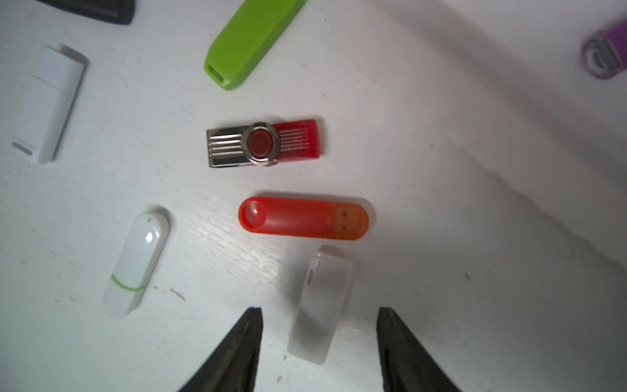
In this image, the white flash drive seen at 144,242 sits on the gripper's left.
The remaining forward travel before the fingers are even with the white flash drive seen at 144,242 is 2.7 centimetres.
